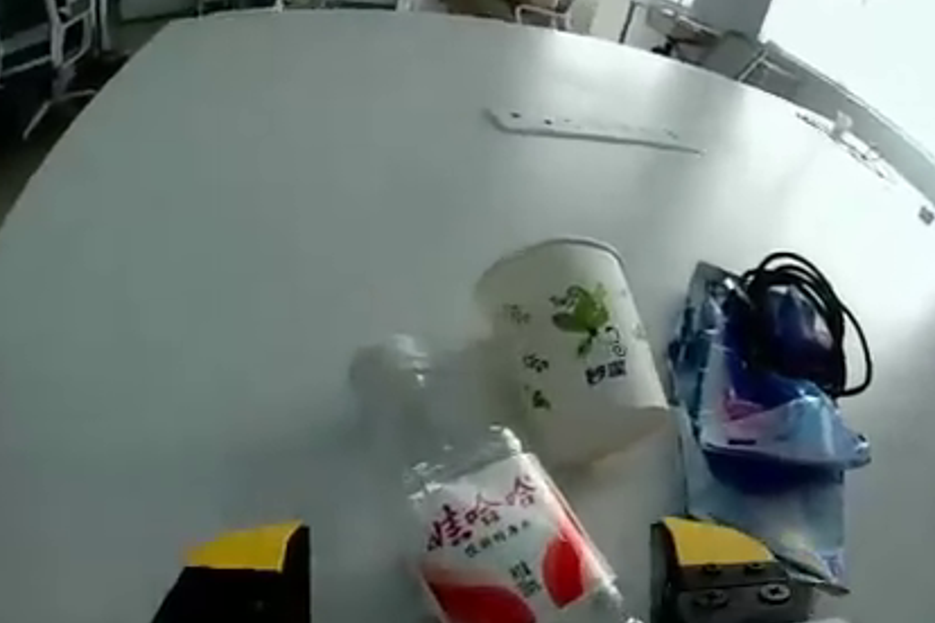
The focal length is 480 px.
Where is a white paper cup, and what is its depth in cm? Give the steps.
Pixel: (570, 335)
Endpoints: (508, 374), (640, 321)
Size in pixels = sqrt((640 - 508)**2 + (374 - 321)**2) = 142 px
Physical size ~ 5.7 cm
Distance = focal length * physical size / size in pixels = 480 * 5.7 / 142 = 19.3 cm
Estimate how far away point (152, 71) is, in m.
0.432
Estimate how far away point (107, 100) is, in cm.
36.6
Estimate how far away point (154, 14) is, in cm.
313.3
